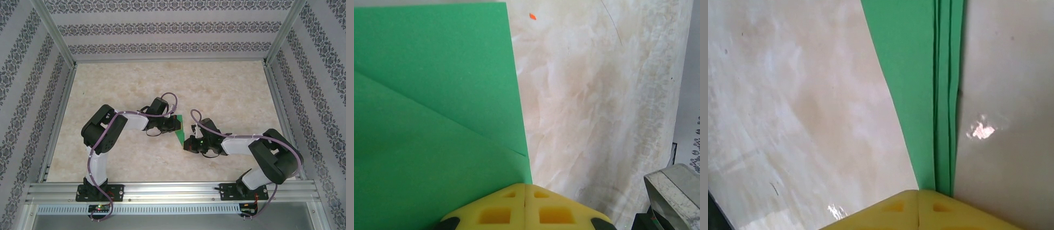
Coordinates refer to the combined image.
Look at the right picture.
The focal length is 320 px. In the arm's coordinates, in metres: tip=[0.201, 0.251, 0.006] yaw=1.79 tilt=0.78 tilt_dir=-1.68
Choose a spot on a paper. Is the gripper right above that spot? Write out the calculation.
Paper: at (919, 35)
Where the gripper would land: (925, 205)
Error right in the picture ≈ 0.001 m
Error up in the picture ≈ 0.050 m
Picture right, in the arm's axes = (cos(yaw), sin(yaw)) = (cos(1.79), sin(1.79)) = (-0.217, 0.976)
Picture up, in the arm's axes = (-sin(yaw), cos(yaw)) = (-0.976, -0.217)
Move = error right × picture right + error up × picture up = 0.001 × (-0.217, 0.976) + 0.050 × (-0.976, -0.217) = (-0.049, -0.010) m
Target = tip + move = (0.201, 0.251) + (-0.049, -0.010) = (0.152, 0.241) m
Length of the move = √((-0.049)² + (-0.010)²) = 0.050 m
Lined up (within 0.02 m)? 0.050 ≥ 0.02, so no
